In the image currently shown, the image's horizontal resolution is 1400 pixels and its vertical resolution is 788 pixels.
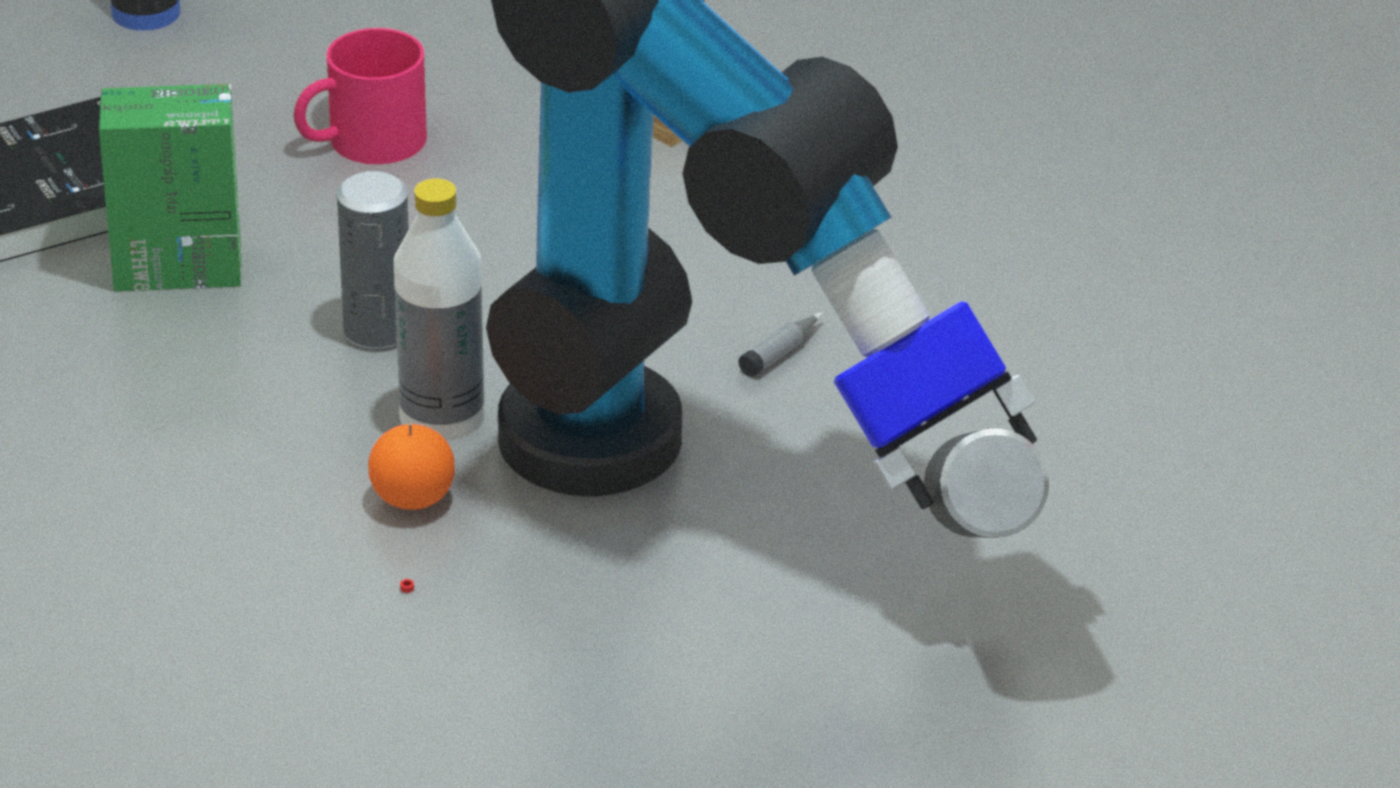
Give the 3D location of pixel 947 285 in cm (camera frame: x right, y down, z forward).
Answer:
(19.4, -8.5, 321.5)

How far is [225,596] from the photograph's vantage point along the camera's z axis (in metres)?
2.90

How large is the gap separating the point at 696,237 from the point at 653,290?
0.32 meters

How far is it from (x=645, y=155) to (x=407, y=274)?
0.21m

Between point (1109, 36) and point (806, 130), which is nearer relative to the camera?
point (806, 130)

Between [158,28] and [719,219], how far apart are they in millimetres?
862

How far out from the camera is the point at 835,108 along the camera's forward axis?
280.0 centimetres

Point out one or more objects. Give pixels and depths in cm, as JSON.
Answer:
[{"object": "marker", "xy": [775, 345], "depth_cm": 311.9}, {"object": "bottle", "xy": [439, 318], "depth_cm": 297.9}]

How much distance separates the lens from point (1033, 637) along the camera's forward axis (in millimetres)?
2872

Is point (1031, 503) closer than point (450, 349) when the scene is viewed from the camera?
Yes

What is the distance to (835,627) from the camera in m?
2.88

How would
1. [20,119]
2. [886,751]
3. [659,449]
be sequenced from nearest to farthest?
[886,751] < [659,449] < [20,119]

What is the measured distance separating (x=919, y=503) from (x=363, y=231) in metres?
0.51

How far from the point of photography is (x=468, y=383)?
119.07 inches

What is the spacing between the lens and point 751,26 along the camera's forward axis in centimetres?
352.3

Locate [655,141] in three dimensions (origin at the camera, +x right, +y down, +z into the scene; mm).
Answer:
(-37, -208, 3376)

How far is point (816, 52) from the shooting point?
349.0cm

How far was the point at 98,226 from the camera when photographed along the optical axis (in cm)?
325.4
